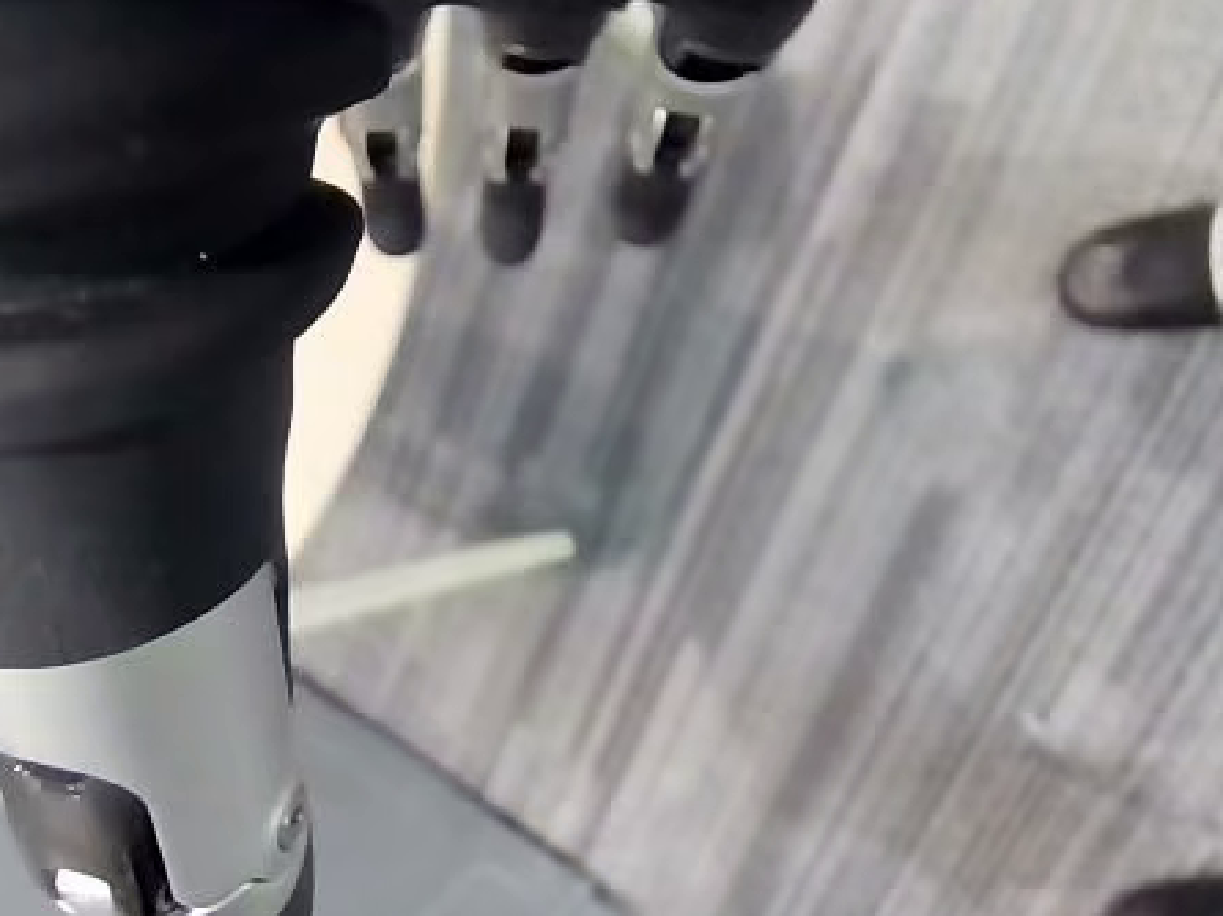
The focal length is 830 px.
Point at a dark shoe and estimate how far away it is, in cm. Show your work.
Pixel: (1142, 261)
Edges: (1139, 216), (1143, 329)
Size in pixels = sqrt((1143 - 1139)^2 + (329 - 216)^2) = 113 px
Real size ≈ 6.6 cm
Depth = focal length * real size / size in pixels = 830 * 6.6 / 113 = 48.5 cm
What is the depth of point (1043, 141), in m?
0.533
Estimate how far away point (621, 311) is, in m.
0.685
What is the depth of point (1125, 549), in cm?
52.3
